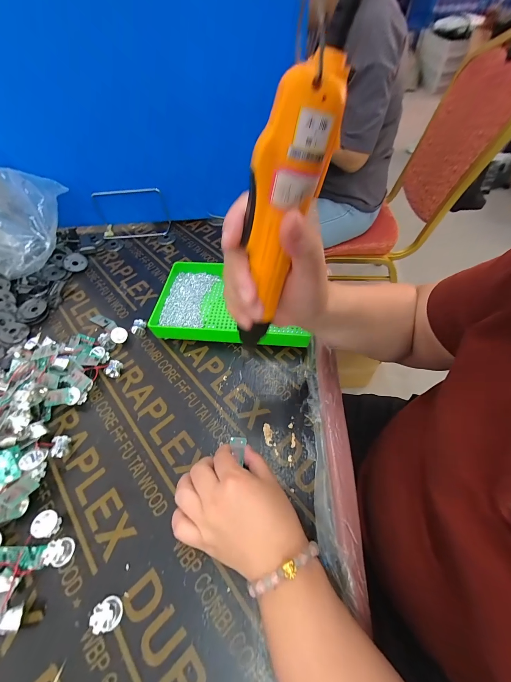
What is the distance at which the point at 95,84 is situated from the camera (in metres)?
0.39

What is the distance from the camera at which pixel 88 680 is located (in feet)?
0.75

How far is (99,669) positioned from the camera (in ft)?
0.76

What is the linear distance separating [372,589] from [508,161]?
105.25 inches

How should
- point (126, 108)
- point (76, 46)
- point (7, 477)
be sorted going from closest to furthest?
point (7, 477) < point (76, 46) < point (126, 108)

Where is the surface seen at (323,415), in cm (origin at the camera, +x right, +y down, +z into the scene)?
(8.7, 9.6, 34.4)

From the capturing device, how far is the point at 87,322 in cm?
46.4

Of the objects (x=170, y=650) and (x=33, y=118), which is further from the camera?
(x=33, y=118)

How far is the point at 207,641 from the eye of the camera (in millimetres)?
238

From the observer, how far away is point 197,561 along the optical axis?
27.2cm

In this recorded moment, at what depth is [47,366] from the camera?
0.37m

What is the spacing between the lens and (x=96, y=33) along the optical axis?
330mm

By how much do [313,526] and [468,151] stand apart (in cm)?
109.2

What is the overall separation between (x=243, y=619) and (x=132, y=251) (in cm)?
60.7

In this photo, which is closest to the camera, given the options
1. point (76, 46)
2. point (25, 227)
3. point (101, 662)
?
point (101, 662)

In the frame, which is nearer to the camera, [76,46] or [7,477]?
[7,477]

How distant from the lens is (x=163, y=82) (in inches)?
13.72

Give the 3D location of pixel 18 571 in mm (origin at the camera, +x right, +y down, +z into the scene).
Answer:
(-236, 229, 267)

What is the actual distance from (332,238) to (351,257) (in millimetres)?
104

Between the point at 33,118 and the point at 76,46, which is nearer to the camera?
the point at 76,46

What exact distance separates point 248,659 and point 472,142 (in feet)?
3.98

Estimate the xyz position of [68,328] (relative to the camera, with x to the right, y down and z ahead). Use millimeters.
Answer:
(-319, -21, 459)

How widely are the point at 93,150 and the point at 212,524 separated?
0.63 meters
